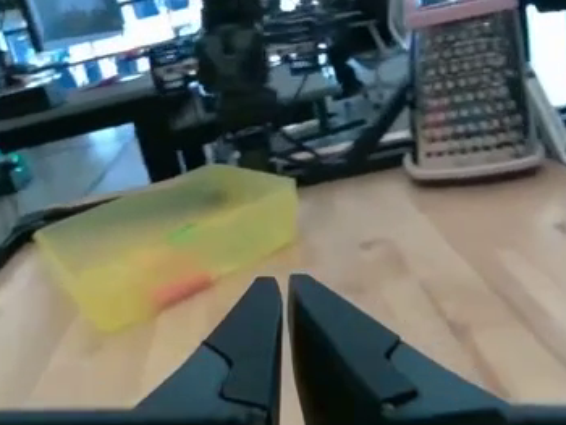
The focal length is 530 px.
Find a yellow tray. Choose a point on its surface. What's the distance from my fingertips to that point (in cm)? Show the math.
Where the fingertips would meet: pixel (278, 295), depth ≈ 11.0 cm
Yellow tray: pixel (147, 248), depth ≈ 48.9 cm
Forward = object depth − fingertip depth = 48.9 − 11.0 = 37.9 cm
Right of the fingertips ≈ -8.6 cm
Down from the fingertips ≈ 2.2 cm
Distance = √(forward² + right² + down²) = √(37.9² + (-8.6)² + 2.2²) = 38.9 cm
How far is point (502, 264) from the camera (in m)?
0.450
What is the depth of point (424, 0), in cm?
60.5
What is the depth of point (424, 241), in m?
0.520
